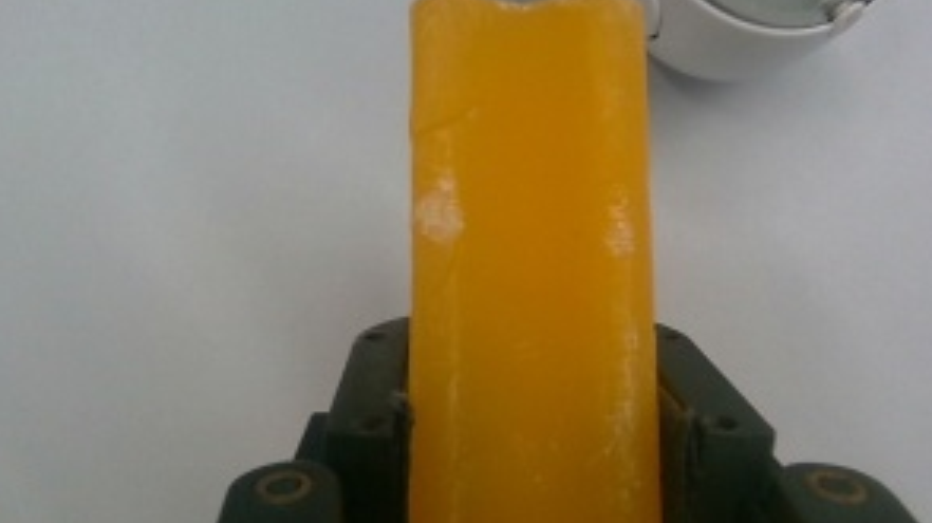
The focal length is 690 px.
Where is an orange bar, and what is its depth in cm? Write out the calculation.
Position in the image: (530, 340)
Opposite edges: (411, 355), (655, 349)
Apparent size = sqrt((655 - 411)^2 + (355 - 349)^2) = 244 px
Physical size ≈ 2.9 cm
Distance = focal length * physical size / apparent size = 690 * 2.9 / 244 = 8.2 cm
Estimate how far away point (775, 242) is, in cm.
21.8
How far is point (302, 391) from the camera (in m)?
0.204
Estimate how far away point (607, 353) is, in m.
0.081
